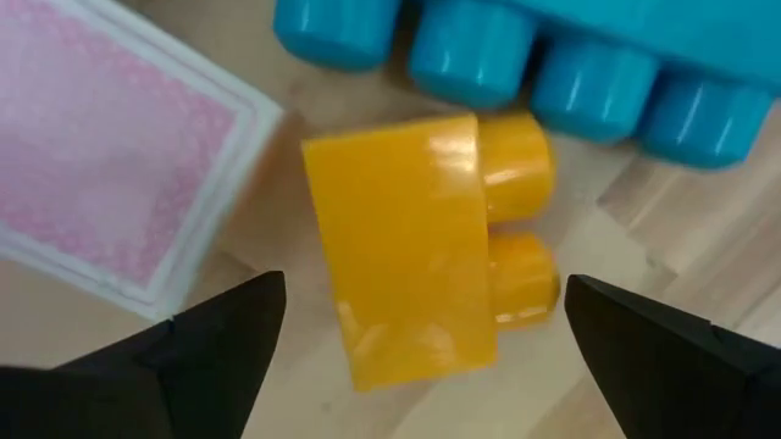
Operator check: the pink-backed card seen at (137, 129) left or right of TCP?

left

